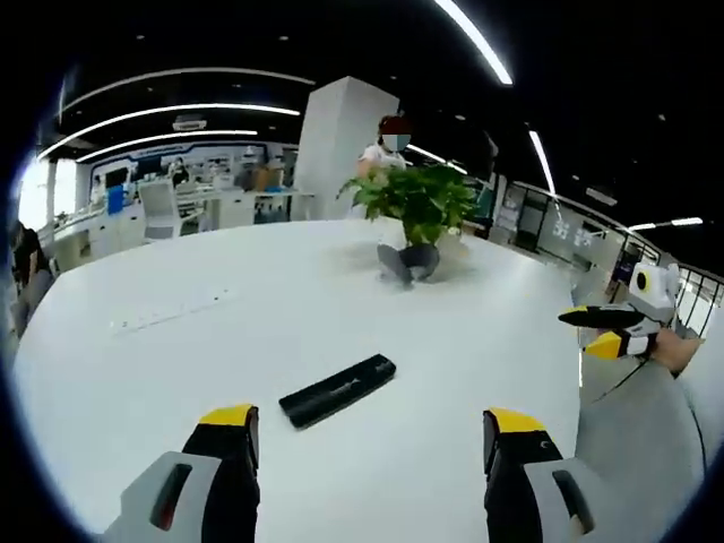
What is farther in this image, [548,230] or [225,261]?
[548,230]

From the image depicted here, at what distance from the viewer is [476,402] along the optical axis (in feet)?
0.862

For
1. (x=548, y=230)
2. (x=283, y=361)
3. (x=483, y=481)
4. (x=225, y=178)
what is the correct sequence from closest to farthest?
(x=483, y=481)
(x=283, y=361)
(x=225, y=178)
(x=548, y=230)

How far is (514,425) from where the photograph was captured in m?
0.079

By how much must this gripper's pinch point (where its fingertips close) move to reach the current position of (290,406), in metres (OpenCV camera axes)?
(-0.083, 0.066, 0.086)

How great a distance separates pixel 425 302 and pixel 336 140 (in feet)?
9.274

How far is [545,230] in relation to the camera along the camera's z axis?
414.0cm

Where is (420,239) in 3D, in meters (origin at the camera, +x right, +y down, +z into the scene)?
(0.118, -0.134, 0.610)

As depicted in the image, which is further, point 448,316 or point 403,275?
point 403,275

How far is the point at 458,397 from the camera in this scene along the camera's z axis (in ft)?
0.882

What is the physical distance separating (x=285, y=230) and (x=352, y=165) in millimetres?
2408

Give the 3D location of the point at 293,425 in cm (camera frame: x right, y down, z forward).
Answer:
(-8.2, 13.6, 20.3)

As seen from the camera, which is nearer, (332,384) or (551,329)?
(332,384)

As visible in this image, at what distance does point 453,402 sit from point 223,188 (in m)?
3.209

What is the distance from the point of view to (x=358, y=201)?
57.0 centimetres

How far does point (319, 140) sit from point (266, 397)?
3.314 meters

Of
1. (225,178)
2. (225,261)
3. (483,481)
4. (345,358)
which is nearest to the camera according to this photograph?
(483,481)

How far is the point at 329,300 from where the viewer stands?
0.441 m

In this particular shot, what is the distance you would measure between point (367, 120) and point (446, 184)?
2.873 metres

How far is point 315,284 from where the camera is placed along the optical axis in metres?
0.489

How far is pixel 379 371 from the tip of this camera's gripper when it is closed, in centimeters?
16.3

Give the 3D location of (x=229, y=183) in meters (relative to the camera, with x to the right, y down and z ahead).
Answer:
(-1.901, -1.390, 2.465)

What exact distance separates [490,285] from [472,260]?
24.0cm

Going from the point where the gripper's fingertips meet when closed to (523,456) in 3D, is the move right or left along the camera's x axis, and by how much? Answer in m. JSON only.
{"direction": "right", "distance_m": 0.055}

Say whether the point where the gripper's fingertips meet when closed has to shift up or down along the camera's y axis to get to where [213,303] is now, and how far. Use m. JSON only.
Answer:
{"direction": "up", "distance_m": 0.027}

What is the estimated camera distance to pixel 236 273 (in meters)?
0.479

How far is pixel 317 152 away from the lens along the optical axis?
2758 millimetres
